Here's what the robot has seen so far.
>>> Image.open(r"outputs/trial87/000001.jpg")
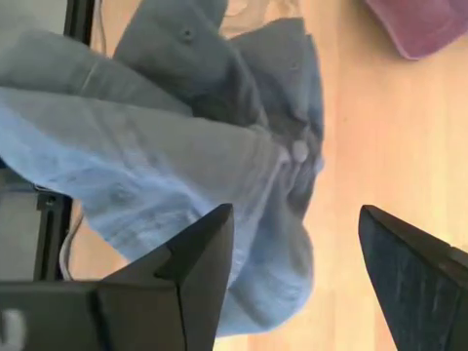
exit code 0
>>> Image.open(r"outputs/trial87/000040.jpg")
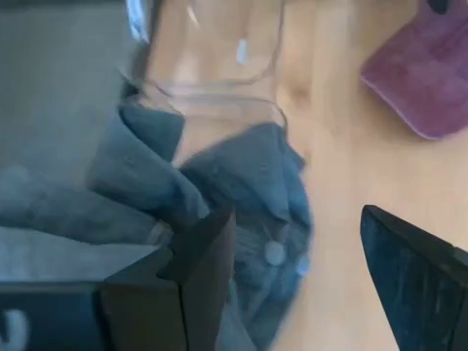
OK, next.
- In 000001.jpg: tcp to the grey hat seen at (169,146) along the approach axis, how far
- 43 mm ahead.
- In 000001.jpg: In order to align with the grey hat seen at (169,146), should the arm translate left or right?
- Left, as far as I can tell.
